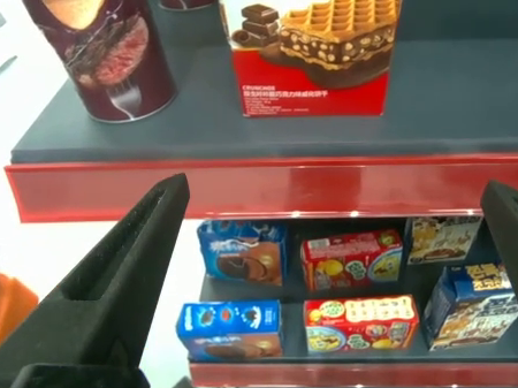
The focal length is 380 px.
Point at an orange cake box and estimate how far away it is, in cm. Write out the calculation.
Pixel: (359, 322)
Endpoints: (306, 327), (418, 320)
Span in the image = √((418 − 306)² + (327 − 320)²) = 112 px
Physical span ≈ 15.1 cm
Distance from the camera = focal length × physical span ÷ span in the image = 380 × 15.1 ÷ 112 = 51.2 cm
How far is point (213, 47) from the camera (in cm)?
32.1
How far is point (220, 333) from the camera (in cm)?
49.2
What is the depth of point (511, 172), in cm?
23.6
